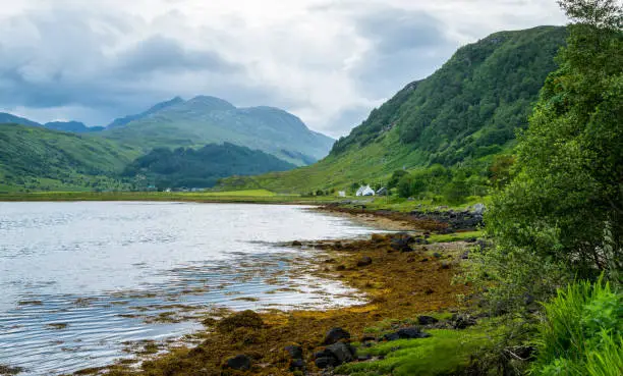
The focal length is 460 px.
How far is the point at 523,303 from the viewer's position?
18.0 metres

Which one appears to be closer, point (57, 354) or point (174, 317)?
point (57, 354)

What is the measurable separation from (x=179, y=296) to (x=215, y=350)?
50.2 feet

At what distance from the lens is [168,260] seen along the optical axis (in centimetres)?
6100

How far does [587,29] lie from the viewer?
25312mm

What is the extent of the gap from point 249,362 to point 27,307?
22.2 metres

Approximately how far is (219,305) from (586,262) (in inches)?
981

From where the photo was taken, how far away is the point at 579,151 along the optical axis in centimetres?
2112

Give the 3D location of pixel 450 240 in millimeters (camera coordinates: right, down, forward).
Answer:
(20879, 7954, 69688)

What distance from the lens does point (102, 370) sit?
2178 centimetres

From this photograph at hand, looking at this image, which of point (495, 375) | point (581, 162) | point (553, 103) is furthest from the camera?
point (553, 103)

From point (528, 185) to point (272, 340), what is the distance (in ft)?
52.8

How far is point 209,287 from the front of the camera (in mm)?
42500

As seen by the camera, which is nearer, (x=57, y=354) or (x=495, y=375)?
(x=495, y=375)

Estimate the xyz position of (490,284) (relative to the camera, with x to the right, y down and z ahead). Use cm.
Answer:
(1340, 725, 3478)

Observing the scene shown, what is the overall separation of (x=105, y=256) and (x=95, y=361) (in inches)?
1796

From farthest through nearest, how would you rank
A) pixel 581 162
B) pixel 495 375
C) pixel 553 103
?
pixel 553 103, pixel 581 162, pixel 495 375

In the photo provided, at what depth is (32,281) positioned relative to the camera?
151 ft

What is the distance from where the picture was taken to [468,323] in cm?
2434

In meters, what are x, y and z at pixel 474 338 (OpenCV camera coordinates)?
(6.81, 6.28, 19.33)

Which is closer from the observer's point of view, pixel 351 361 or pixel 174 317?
pixel 351 361

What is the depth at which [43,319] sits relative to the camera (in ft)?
102

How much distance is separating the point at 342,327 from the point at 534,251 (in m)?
12.3
